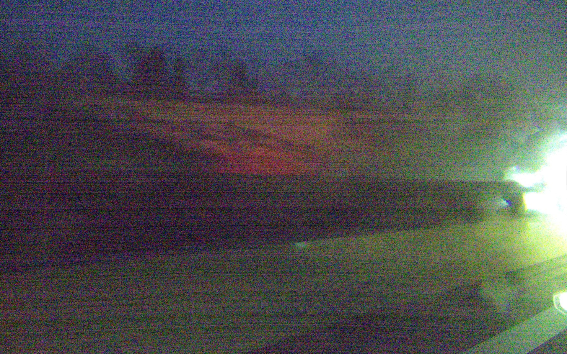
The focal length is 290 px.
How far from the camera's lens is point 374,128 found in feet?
104

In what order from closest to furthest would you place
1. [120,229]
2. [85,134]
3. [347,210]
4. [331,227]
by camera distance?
[120,229] → [331,227] → [347,210] → [85,134]

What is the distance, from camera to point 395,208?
486 centimetres

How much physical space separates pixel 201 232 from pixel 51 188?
1679 mm

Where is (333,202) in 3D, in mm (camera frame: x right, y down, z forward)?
(875, 407, 5353)

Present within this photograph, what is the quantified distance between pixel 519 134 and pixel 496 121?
15.1ft

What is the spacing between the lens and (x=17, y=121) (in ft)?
71.6

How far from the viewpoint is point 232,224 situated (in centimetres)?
350

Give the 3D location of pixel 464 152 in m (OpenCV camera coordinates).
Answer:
(27.66, -4.02, 44.88)

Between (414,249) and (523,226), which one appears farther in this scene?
(523,226)

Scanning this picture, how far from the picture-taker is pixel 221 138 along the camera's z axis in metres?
28.8

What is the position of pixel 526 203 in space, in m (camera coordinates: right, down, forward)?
(5.92, 0.57, 7.14)

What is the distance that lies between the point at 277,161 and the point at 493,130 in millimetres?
24455

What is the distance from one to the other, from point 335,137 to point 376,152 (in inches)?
265

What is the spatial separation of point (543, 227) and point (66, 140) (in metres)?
27.2

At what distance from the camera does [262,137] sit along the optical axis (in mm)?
29295

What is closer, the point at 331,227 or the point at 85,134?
the point at 331,227

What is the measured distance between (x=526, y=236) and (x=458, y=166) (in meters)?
44.0

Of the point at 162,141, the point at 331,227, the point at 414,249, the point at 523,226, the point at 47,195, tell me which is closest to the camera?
the point at 47,195

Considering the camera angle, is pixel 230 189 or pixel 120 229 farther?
pixel 230 189

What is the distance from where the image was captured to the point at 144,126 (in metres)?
27.8

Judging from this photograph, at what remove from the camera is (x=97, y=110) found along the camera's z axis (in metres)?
27.2

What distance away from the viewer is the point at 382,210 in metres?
4.79
